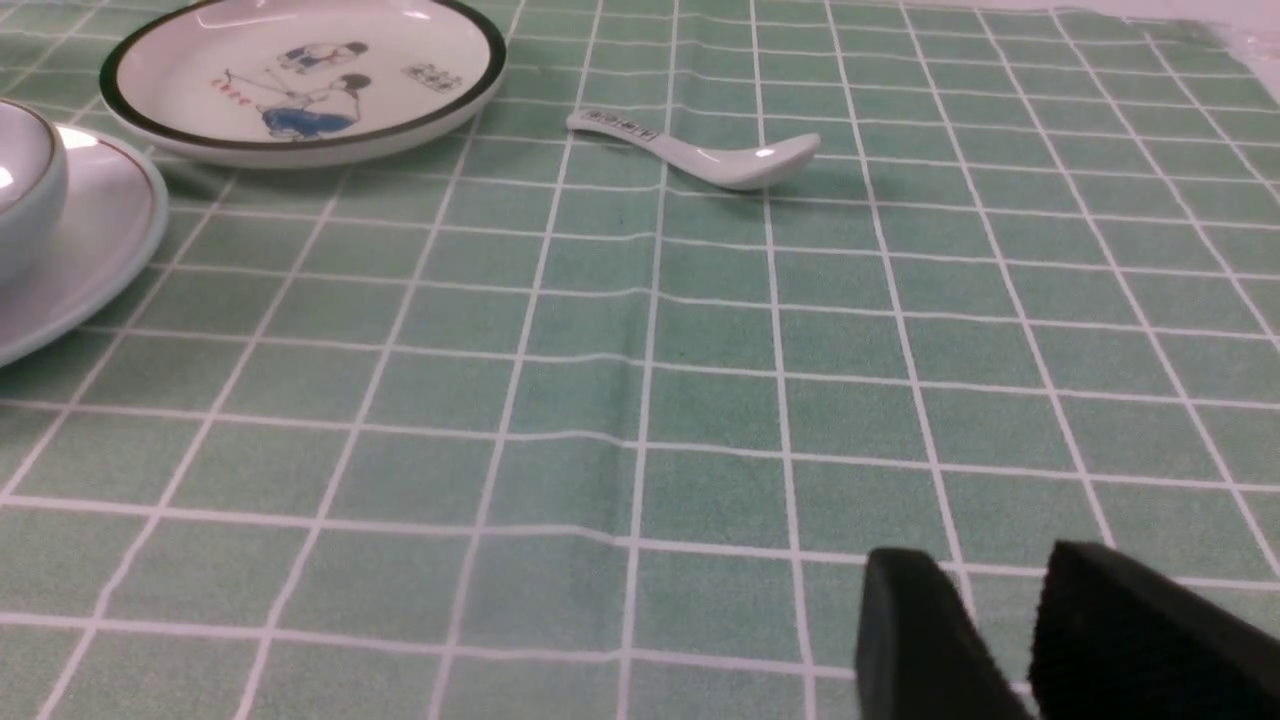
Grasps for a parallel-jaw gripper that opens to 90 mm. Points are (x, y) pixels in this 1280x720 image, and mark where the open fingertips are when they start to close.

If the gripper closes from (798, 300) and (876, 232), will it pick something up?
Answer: No

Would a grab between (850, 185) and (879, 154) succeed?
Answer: No

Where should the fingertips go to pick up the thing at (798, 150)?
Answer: [[746, 148], [765, 218]]

